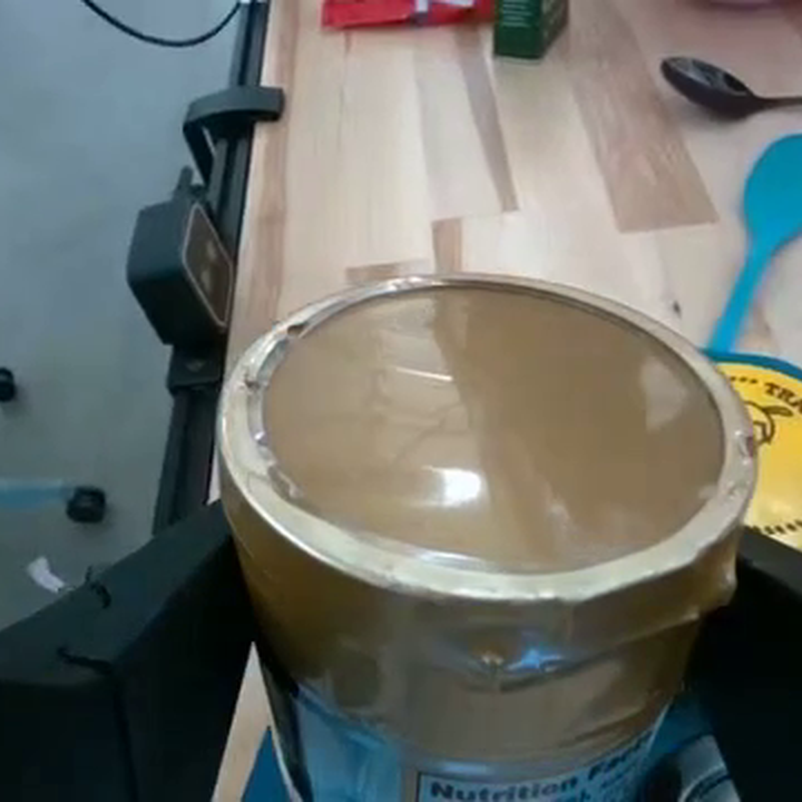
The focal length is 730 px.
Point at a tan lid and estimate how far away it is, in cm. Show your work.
Position in the image: (482, 437)
Edge pixels: (221, 430), (749, 442)
Size in pixels = sqrt((749 - 221)^2 + (442 - 430)^2) = 528 px
Physical size: about 5.8 cm
Depth = focal length * physical size / size in pixels = 730 * 5.8 / 528 = 8.0 cm
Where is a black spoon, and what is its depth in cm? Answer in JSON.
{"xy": [705, 81], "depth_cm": 36.6}
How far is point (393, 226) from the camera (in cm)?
36.2
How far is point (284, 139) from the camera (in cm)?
41.8
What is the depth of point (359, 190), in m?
0.382
